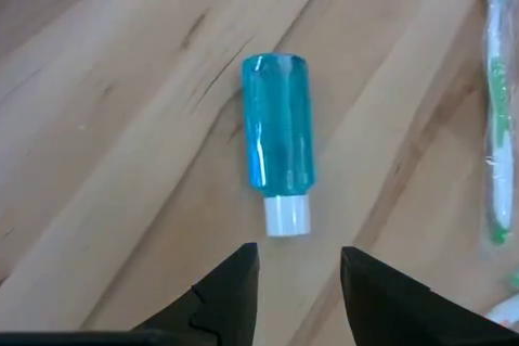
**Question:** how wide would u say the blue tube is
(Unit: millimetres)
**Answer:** 35 mm

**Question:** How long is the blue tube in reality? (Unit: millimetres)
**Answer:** 89 mm

